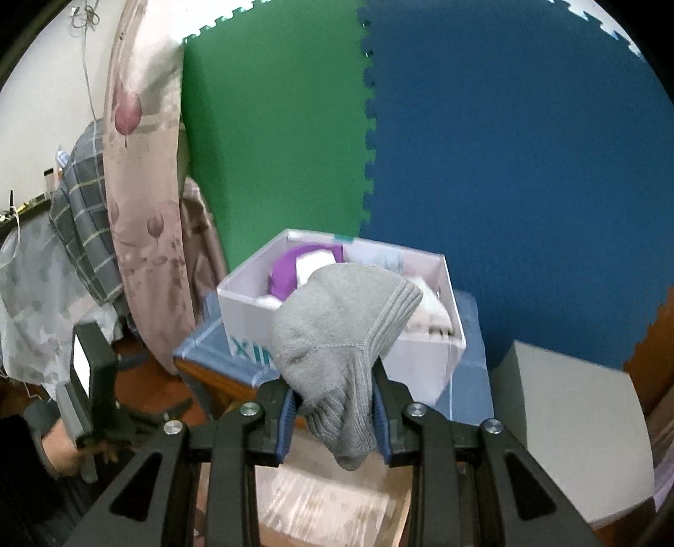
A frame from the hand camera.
Camera-to-surface at (180, 195) range? Use inches. Just the number.
26.0
Which object, the surface at (456, 323) or the surface at (520, 370), has more distance to the camera?
surface at (520, 370)
Give me the range from the camera to the surface at (314, 497). Use inches. Just the number.
13.8
Checking: how far is the surface at (211, 216) from my camera right now? Use inches. Just the number.
30.8
